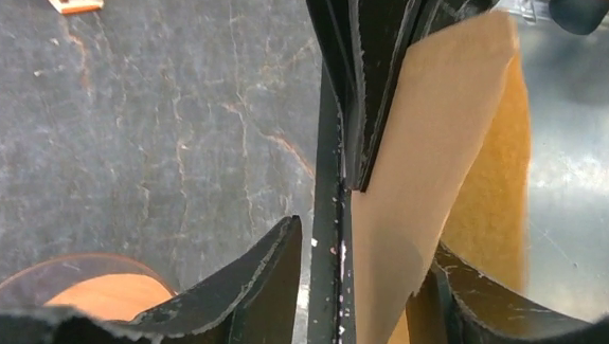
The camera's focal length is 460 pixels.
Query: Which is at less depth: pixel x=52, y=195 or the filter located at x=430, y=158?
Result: the filter located at x=430, y=158
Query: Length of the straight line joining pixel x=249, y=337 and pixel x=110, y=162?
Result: roughly 48.4 cm
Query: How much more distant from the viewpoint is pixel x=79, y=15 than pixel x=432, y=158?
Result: roughly 47.7 cm
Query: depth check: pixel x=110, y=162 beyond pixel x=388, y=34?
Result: yes
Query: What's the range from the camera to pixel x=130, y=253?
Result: roughly 48.0 cm
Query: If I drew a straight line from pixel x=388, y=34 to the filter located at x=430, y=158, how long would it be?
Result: roughly 3.5 cm
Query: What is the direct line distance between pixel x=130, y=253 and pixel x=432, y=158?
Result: roughly 42.6 cm
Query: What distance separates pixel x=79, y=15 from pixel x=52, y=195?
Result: roughly 23.9 cm
